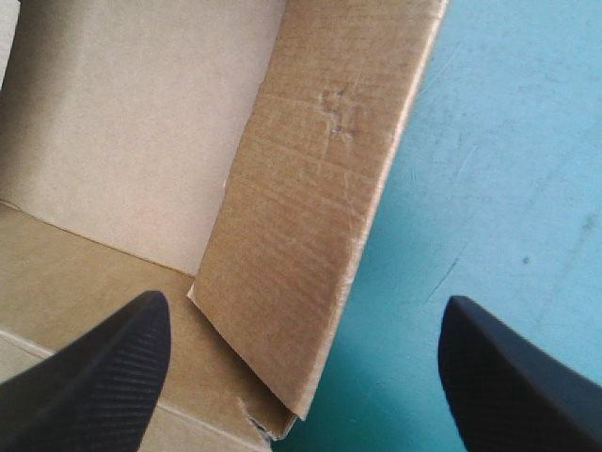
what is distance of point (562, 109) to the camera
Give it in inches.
Roughly 10.0 inches.
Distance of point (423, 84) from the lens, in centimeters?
Somewhere near 26.4 centimeters.
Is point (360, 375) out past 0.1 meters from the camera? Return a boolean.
true
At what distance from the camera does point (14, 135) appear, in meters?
Approximately 0.295 meters.
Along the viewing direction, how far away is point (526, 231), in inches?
10.2 inches, roughly.
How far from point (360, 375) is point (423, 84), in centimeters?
17.2 centimeters or so.
